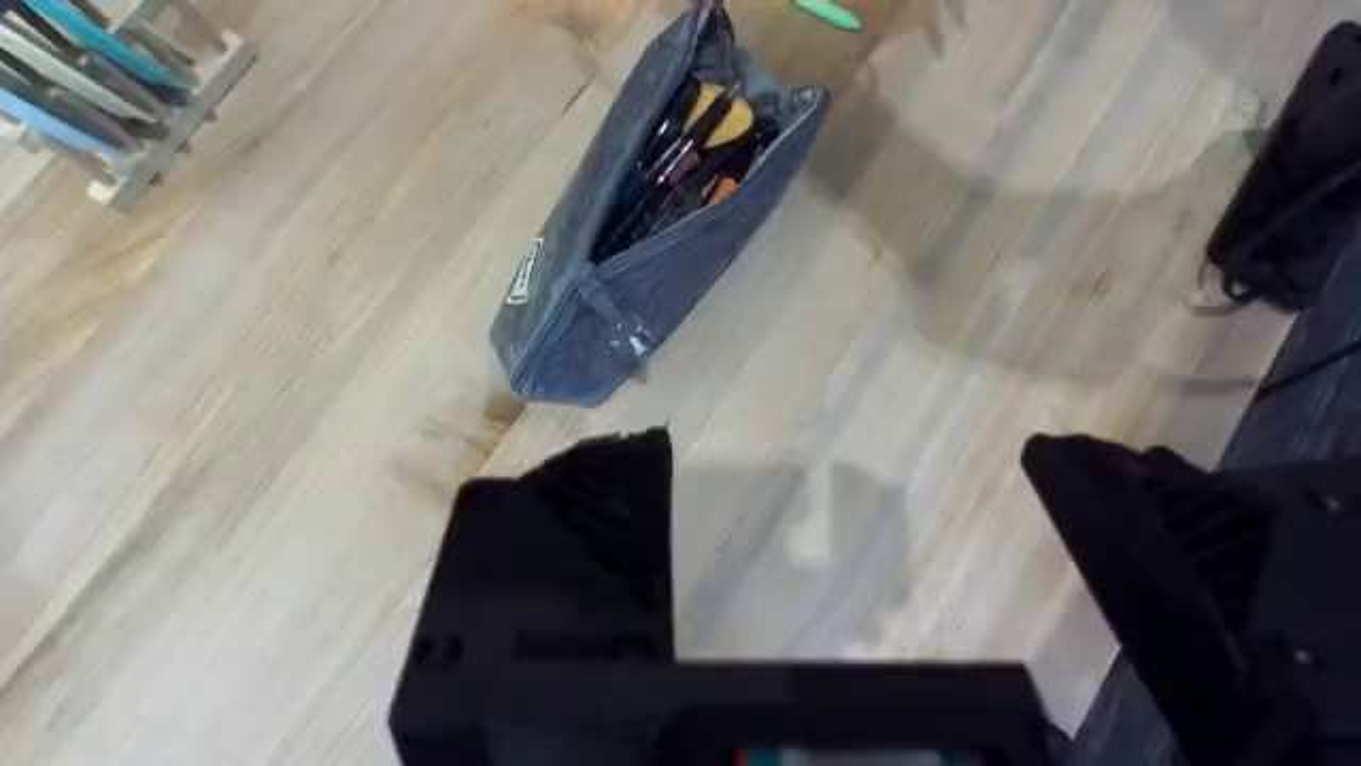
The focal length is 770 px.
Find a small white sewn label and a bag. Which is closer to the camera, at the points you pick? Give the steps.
Small white sewn label: at (517, 298), depth ≈ 41.3 cm
Bag: at (592, 309), depth ≈ 37.1 cm
Comparison: 37.1 < 41.3
Closer to the camera: bag
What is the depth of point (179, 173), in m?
0.46
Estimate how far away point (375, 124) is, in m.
0.47
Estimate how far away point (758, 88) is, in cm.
45.5
